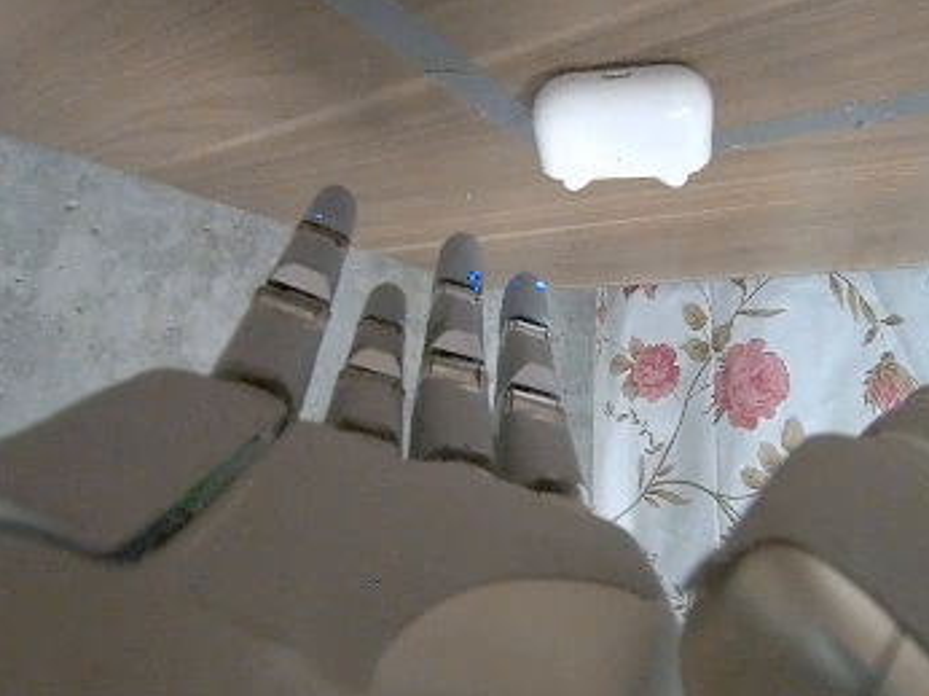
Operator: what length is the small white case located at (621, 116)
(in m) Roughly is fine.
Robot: Approximately 0.06 m
